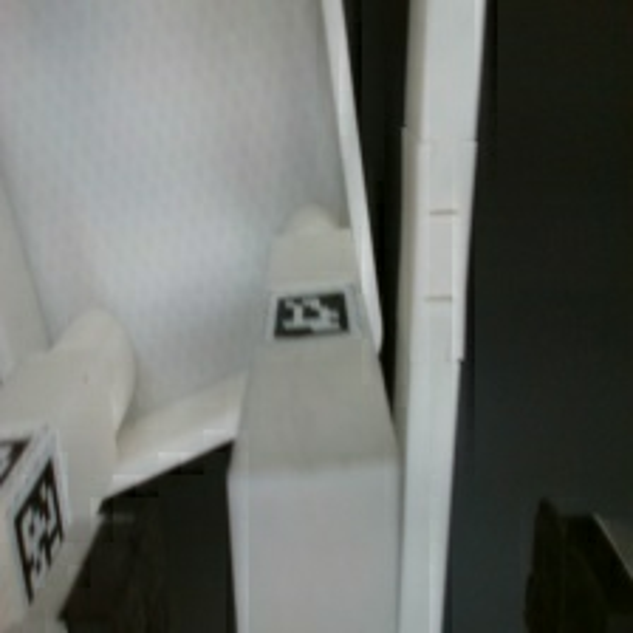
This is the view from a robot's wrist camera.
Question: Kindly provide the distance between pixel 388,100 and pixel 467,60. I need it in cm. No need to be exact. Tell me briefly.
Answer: roughly 4 cm

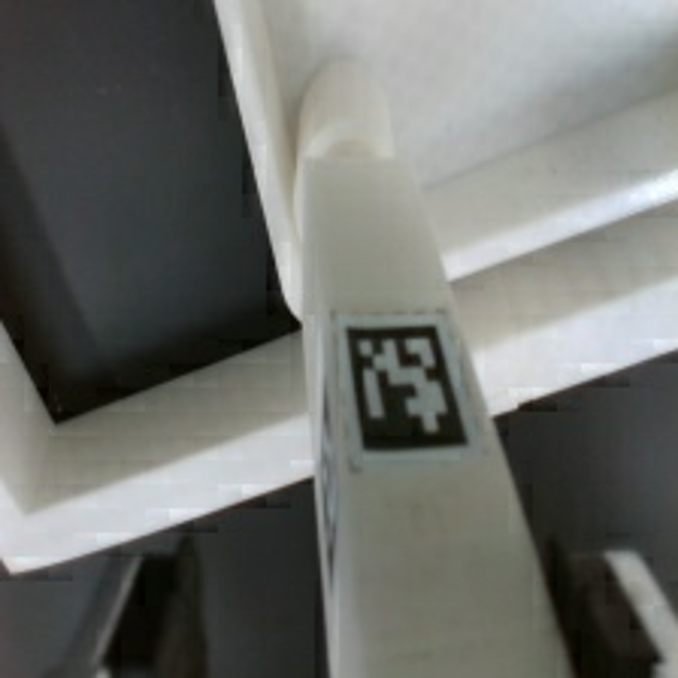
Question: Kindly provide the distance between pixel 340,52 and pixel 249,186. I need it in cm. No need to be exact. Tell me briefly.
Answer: roughly 5 cm

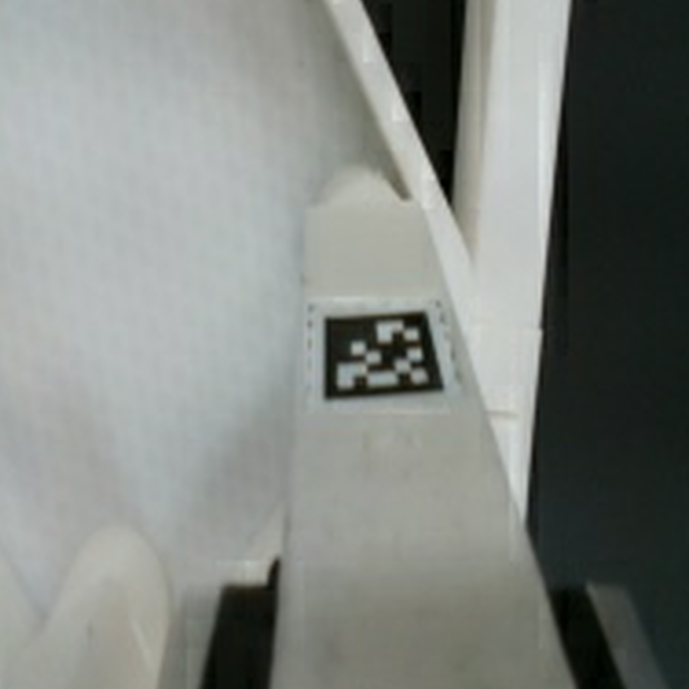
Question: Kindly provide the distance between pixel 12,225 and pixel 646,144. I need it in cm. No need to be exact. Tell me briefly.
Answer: roughly 20 cm

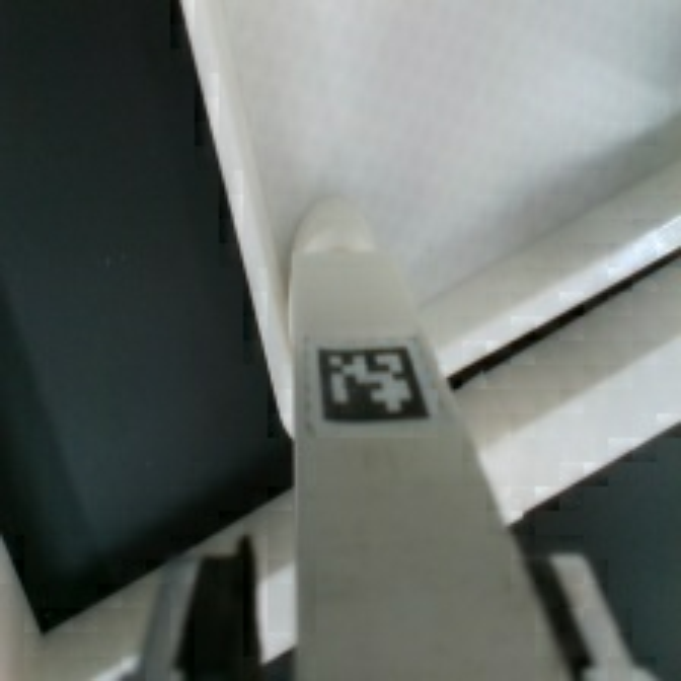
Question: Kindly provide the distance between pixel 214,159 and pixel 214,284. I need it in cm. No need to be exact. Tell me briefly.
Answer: roughly 3 cm

